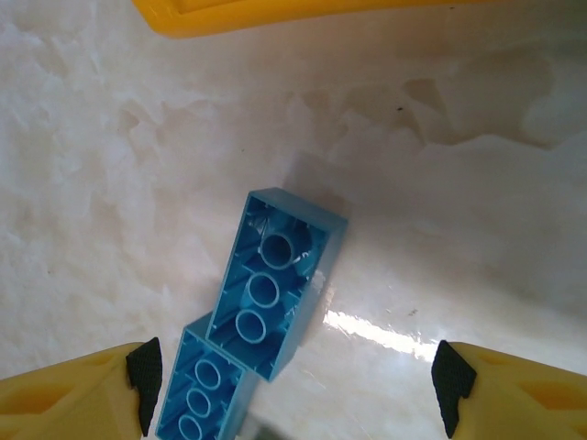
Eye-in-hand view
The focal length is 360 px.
Tell me the distance between the camera and the point at (458, 183). (in centimetres) Number only.
Answer: 11.5
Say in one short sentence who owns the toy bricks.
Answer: I can't tell from the photo who owns them.
What's the distance to the spot at (128, 90) from the camera position in centimetres? Number only.
Answer: 16.9
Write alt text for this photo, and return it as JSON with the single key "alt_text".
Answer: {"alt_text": "Two blue toy bricks lying with their hollow undersides showing on a shiny pale surface, between two gripper fingers."}
Any idea how far the point at (458, 183) is from the spot at (90, 358) in centimetres? Number only.
Answer: 11.3
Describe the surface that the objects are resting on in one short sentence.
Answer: It is a glossy, pale beige surface with a marble-like pattern.
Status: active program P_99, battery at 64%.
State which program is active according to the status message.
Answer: P_99
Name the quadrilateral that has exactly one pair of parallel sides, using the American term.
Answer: A trapezoid
